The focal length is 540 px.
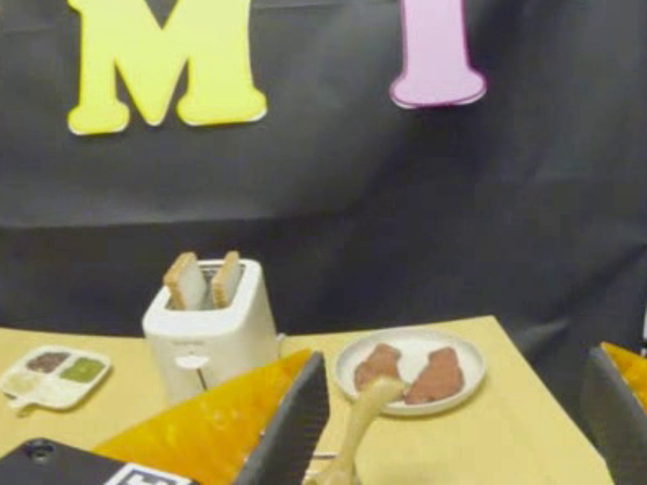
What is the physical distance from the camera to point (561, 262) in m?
1.004

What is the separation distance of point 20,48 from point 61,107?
0.162 metres

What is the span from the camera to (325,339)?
0.831 m

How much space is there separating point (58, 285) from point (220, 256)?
0.349 metres

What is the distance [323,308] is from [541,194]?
49.0cm

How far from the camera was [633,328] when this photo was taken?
41.45 inches

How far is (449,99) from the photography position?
0.891m

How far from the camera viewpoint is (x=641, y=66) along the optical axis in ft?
2.803

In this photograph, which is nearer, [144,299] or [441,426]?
[441,426]

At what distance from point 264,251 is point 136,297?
0.901 feet

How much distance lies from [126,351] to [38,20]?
676 mm

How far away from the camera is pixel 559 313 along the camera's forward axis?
1.043m

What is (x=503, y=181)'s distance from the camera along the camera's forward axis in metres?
0.946

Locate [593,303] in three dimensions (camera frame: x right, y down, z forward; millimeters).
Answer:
(574, 171, 1038)

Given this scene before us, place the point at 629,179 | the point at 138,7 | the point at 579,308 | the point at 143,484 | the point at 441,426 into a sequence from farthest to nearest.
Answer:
the point at 579,308, the point at 629,179, the point at 138,7, the point at 441,426, the point at 143,484

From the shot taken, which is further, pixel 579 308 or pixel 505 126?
pixel 579 308

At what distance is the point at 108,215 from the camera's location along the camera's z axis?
0.918 meters

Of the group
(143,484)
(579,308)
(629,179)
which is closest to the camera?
(143,484)

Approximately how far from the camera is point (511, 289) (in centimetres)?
101.5

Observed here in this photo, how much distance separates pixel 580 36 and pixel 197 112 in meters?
0.744

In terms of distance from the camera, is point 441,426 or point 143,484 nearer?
point 143,484

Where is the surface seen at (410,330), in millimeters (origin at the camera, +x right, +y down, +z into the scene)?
(127, 154, 795)

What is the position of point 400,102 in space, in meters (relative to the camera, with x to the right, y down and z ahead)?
(0.132, -0.279, 0.892)
